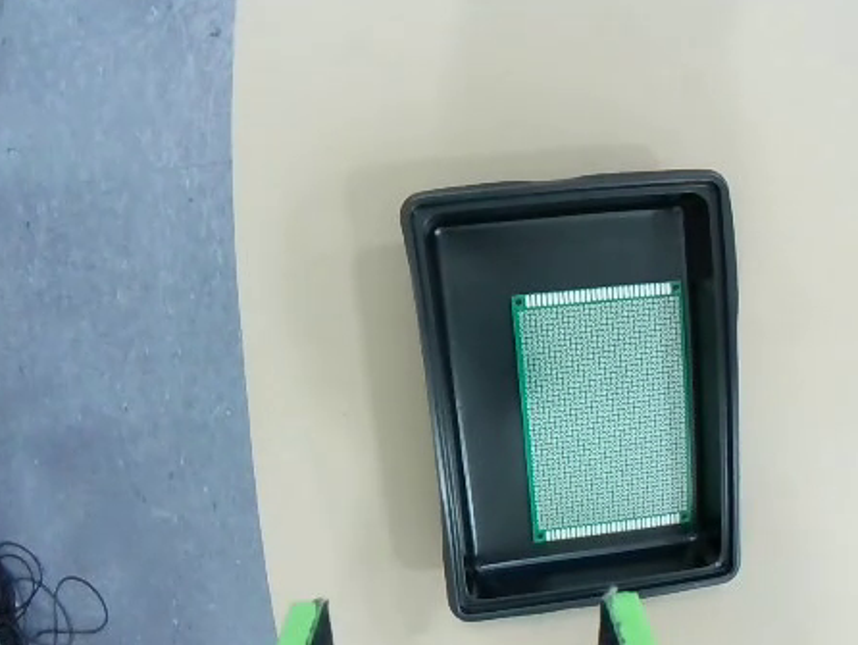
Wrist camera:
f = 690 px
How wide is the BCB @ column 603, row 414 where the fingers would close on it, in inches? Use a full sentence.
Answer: From the image, the width of the BCB @ column 603, row 414 is estimated at 3.2 in.
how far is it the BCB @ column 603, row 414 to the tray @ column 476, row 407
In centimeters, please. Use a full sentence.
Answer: As the crow flies, the BCB @ column 603, row 414 to the tray @ column 476, row 407 is 5.9 cm.
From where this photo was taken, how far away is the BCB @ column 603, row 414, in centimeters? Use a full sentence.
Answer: The camera is separated from the BCB @ column 603, row 414 by 31.9 cm.
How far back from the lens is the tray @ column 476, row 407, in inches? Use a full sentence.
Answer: The camera is separated from the tray @ column 476, row 407 by 12.4 in.
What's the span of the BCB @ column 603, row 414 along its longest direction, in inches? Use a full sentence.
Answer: The maximum extent of the BCB @ column 603, row 414 is roughly 4.7 in.
